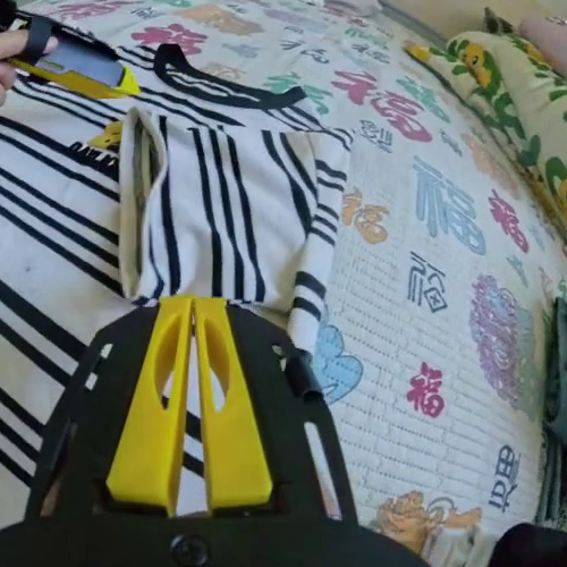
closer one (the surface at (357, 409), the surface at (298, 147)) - The surface at (357, 409).
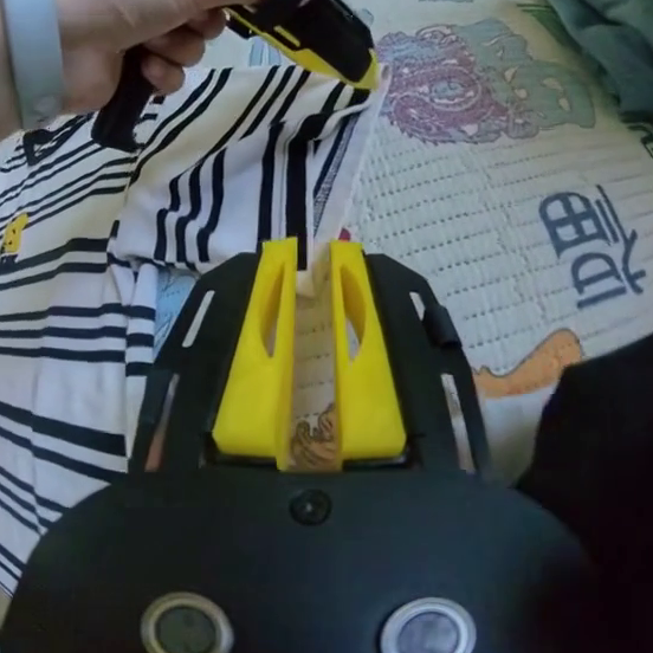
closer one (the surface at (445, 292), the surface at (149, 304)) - The surface at (445, 292).
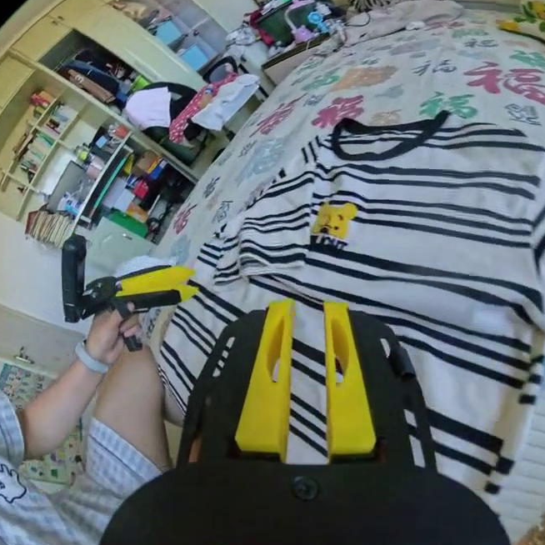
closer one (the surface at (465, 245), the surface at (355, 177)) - The surface at (465, 245).
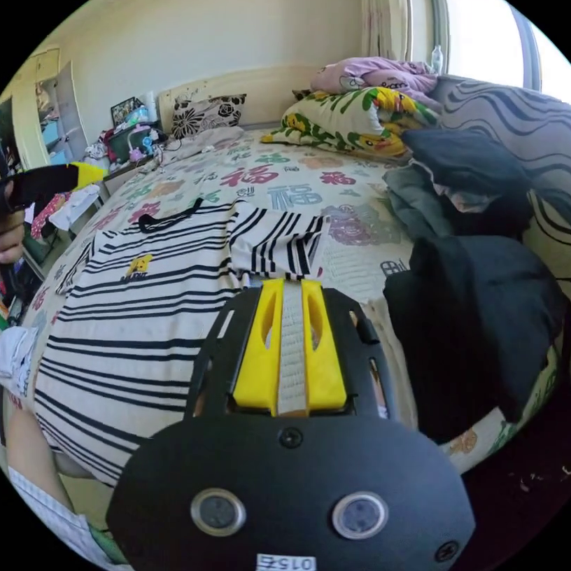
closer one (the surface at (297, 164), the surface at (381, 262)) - The surface at (381, 262).
